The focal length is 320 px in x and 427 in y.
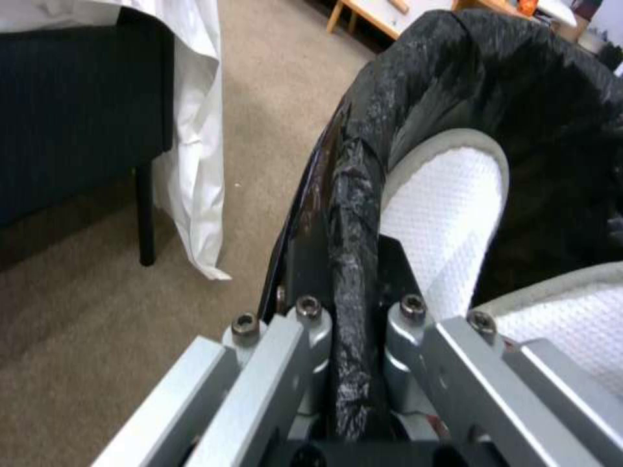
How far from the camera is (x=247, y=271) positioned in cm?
64.8

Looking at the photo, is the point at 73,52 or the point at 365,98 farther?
the point at 73,52

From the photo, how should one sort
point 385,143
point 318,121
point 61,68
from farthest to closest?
point 318,121 → point 61,68 → point 385,143

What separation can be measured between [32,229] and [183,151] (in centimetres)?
31.0

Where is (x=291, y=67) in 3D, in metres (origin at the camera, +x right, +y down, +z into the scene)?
(-0.084, -0.480, 1.270)

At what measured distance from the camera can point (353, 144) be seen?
11.7 cm

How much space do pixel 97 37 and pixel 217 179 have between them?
9.59 inches

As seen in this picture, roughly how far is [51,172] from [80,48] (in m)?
0.11

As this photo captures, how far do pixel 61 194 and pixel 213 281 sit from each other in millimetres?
281

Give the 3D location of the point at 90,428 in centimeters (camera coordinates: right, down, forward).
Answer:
(-29.9, 20.2, 42.3)

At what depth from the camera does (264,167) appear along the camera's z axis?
0.86 m

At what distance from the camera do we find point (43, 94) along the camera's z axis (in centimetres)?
31.4

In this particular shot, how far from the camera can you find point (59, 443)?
0.40 meters

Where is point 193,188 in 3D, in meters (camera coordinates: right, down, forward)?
(-0.189, -0.048, 0.503)

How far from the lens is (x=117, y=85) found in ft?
1.21

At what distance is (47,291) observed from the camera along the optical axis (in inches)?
19.78

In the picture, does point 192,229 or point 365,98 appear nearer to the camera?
point 365,98

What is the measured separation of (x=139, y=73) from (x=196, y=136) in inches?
4.77

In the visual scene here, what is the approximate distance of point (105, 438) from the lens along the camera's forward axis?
1.393 ft

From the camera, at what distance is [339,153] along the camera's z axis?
120 mm

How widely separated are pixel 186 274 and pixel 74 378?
0.677 ft

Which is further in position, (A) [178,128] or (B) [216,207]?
(B) [216,207]

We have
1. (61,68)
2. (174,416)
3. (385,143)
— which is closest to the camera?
(174,416)
